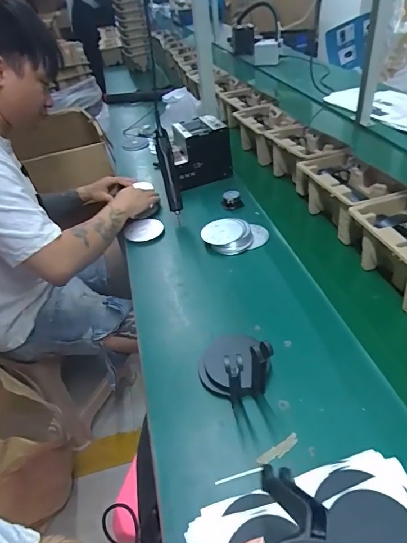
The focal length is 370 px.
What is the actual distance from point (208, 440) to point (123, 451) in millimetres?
877

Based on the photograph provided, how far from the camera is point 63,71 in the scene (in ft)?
6.916

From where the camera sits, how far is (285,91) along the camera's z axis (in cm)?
238.2

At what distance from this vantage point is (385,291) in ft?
2.267

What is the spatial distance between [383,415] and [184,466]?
0.890ft

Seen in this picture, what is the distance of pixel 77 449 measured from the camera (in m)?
1.269

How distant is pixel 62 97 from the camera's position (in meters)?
2.308

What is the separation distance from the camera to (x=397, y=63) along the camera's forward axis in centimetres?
234.5

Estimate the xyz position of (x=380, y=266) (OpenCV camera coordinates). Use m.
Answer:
(0.345, -0.009, 0.723)

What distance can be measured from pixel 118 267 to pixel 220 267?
2.000ft

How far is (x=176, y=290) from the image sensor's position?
2.471 feet

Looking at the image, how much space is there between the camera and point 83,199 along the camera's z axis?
1101 millimetres

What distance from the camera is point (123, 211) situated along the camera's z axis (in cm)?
86.5

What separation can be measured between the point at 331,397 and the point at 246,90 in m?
1.234

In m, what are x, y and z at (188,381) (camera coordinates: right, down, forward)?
(-0.024, 0.169, 0.569)

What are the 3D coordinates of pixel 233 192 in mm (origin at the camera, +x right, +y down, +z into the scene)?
(77, -201, 948)

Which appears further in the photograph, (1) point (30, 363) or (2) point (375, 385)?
(1) point (30, 363)

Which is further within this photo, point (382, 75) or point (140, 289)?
point (382, 75)

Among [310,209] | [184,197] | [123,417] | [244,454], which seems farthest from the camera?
[123,417]

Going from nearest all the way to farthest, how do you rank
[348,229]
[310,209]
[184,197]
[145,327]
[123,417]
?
[145,327] → [348,229] → [310,209] → [184,197] → [123,417]

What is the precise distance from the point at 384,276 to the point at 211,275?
1.110 feet

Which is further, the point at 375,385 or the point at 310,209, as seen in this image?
the point at 310,209

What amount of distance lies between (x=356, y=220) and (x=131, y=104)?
1472mm
